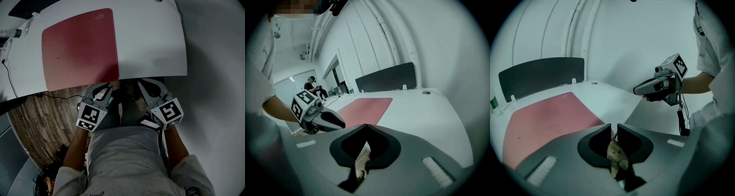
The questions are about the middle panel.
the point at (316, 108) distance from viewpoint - 0.16 meters
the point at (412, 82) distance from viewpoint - 0.45 meters
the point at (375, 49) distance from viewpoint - 0.63 meters
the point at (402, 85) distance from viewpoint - 0.52 meters
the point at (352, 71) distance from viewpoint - 1.02 meters
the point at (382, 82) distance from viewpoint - 0.64 meters
